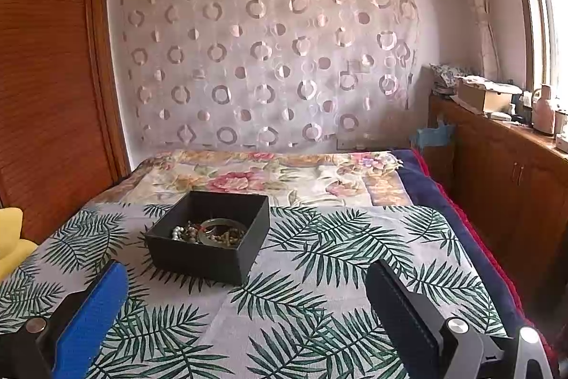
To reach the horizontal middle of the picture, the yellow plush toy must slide right.
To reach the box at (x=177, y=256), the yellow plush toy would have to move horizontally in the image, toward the right.
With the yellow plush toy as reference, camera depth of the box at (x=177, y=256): closer.
